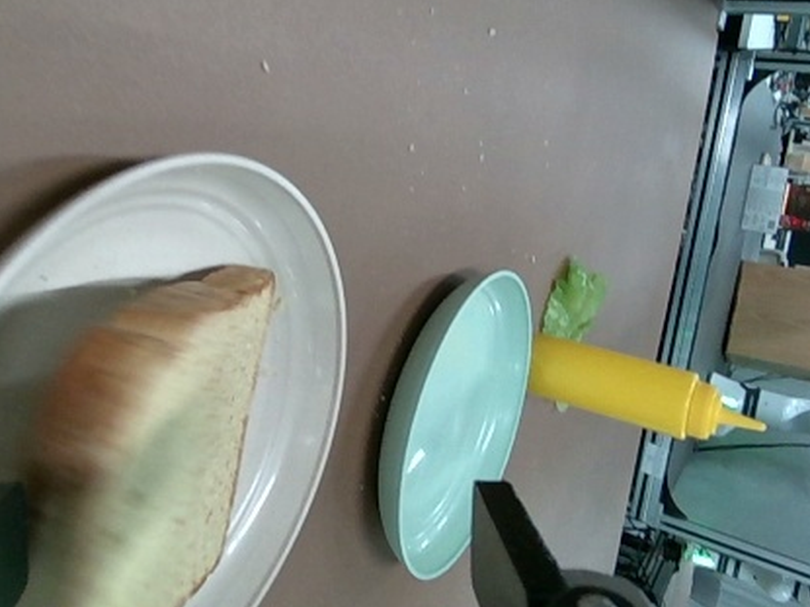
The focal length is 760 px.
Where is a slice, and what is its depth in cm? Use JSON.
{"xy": [139, 436], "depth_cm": 18.0}
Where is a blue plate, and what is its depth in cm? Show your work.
Pixel: (451, 428)
Edge pixels: (408, 568), (497, 273)
Size in pixels = sqrt((497 - 408)^2 + (568 - 273)^2) = 308 px
Actual size: about 19.2 cm
Distance from the camera = focal length * actual size / size in pixels = 760 * 19.2 / 308 = 47.4 cm
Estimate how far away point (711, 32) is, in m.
1.206
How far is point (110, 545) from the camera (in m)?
0.174
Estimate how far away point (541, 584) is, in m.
0.113
